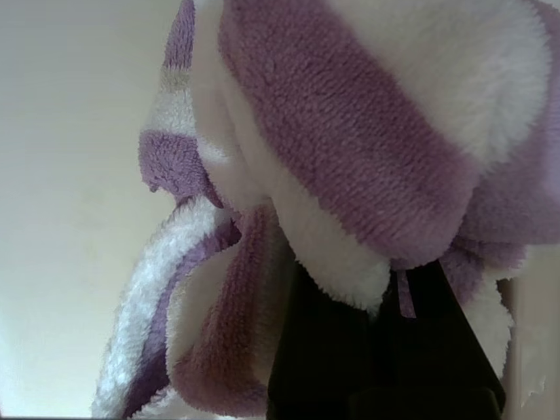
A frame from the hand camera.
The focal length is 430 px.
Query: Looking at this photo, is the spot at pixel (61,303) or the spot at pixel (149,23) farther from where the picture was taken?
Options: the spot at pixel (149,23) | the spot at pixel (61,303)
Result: the spot at pixel (61,303)
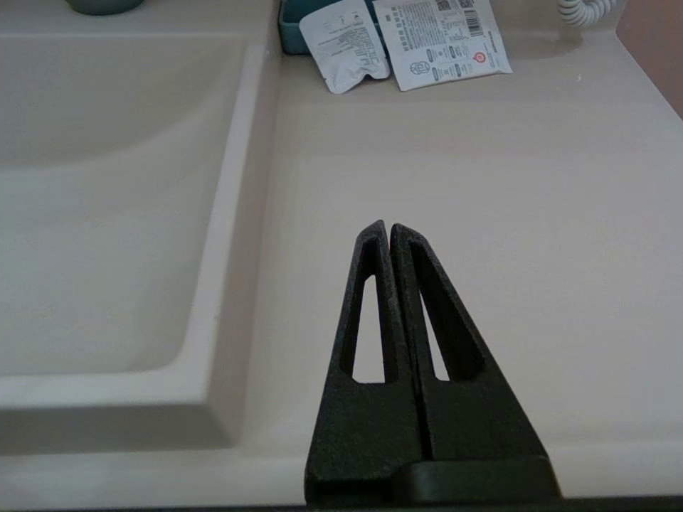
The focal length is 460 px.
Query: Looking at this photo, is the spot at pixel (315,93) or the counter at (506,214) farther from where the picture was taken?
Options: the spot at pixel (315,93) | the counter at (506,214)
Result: the spot at pixel (315,93)
